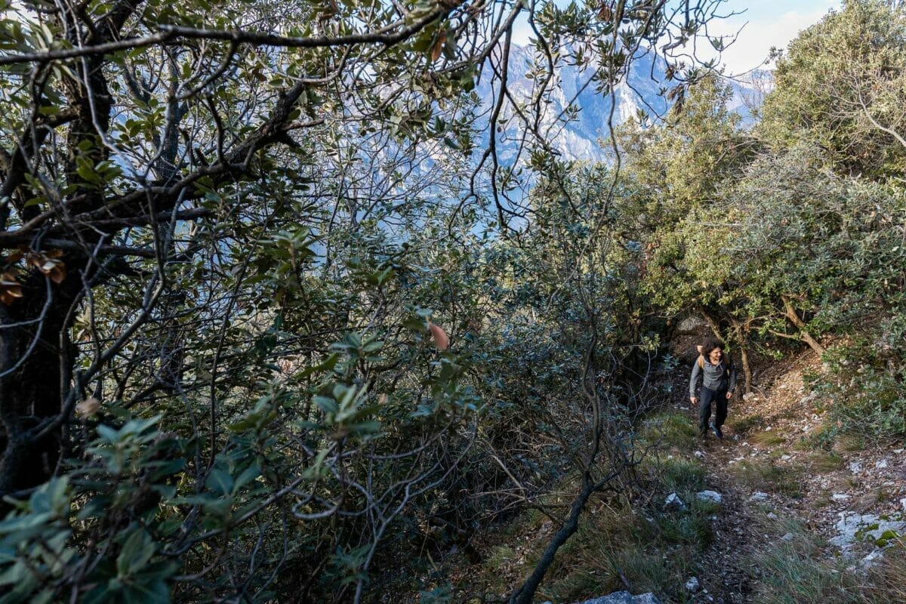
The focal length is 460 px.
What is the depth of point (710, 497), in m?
4.88
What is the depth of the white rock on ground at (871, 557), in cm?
324.6
